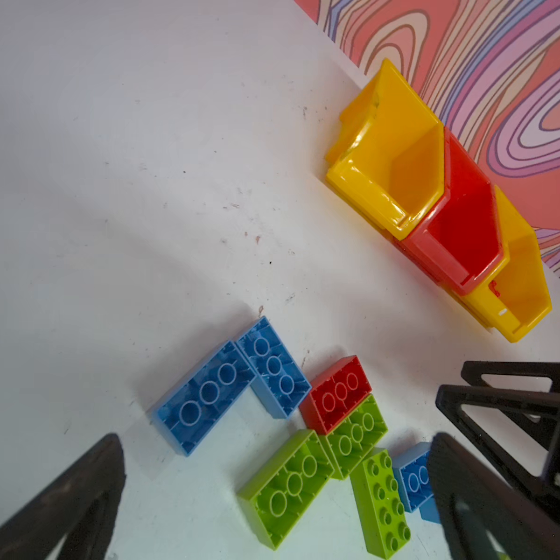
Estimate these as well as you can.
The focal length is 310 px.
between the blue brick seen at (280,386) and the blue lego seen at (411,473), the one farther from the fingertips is the blue lego.
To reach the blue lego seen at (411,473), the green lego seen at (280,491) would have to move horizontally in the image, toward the right.
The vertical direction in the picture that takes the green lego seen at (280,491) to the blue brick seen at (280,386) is up.
